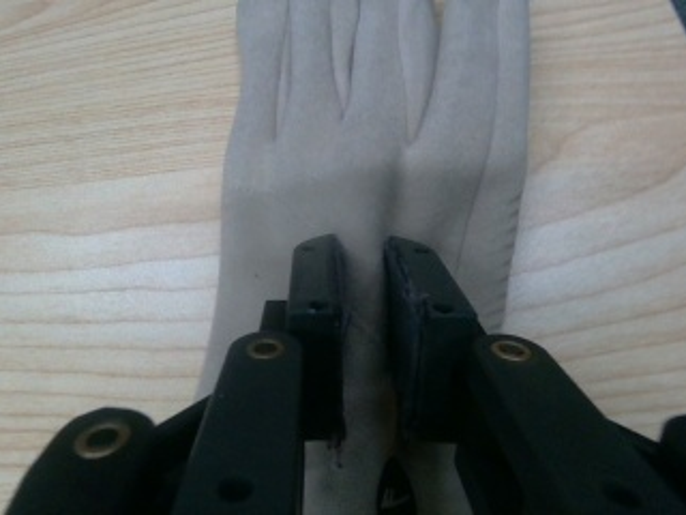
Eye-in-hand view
> Work out how far point column 219, row 282 is from point column 504, row 297. Report lengths in inches.
2.7
> For this image, is point column 577, row 39 less than 3 inches away from the camera? Write 1 for yes and 0 for no.
0
> Find a beige glove. Give the pixel, then the depth in inches.
column 376, row 138, 4.4 inches
